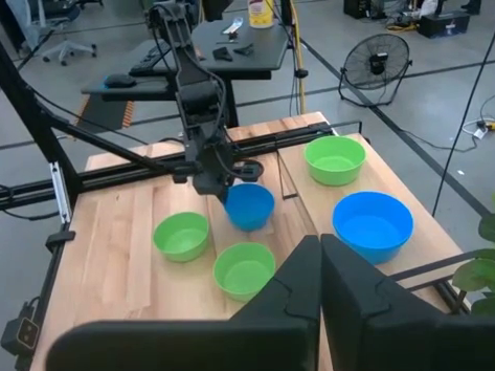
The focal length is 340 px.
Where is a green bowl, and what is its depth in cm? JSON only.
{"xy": [334, 153], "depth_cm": 70.3}
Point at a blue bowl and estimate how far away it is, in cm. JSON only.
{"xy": [373, 221], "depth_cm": 55.4}
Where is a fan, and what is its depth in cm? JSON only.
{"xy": [378, 62], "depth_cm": 282.9}
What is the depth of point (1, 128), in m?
2.97
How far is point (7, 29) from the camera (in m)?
4.16
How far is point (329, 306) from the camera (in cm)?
8.7
